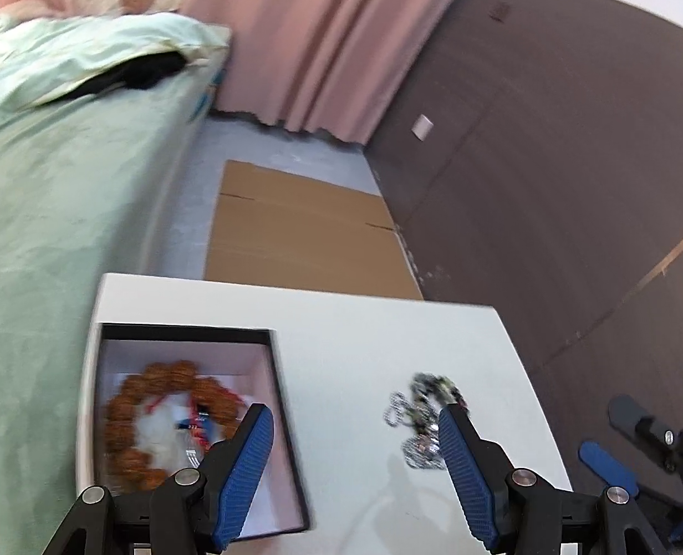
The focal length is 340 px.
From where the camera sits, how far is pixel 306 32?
114.8 cm

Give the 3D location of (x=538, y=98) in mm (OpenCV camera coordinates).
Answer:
(545, -532, 761)

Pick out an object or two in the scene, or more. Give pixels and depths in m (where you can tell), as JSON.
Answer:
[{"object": "dark bead bracelet", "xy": [436, 388]}, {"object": "brown wall", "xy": [600, 185], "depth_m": 0.586}, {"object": "silver ball chain", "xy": [418, 448]}, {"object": "white table", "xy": [379, 335], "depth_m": 0.311}, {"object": "black jewelry box", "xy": [284, 436], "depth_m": 0.162}, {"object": "green cover", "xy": [19, 268]}]

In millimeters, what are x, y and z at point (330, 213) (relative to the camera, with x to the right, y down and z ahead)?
(-42, -234, 1237)

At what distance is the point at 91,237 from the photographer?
253 mm

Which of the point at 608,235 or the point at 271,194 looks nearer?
the point at 608,235

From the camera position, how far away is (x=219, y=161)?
1207 millimetres

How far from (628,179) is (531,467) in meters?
0.642

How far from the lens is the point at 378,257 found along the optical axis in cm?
117.2

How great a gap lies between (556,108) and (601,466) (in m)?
0.900

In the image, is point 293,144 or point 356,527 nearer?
point 356,527

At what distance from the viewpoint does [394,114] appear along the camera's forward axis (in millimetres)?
1492

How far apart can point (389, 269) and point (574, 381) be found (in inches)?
27.77

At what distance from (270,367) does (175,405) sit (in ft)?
0.227

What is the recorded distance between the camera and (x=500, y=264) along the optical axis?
0.842 metres

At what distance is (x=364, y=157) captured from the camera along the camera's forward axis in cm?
172.7

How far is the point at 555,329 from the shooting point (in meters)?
0.653
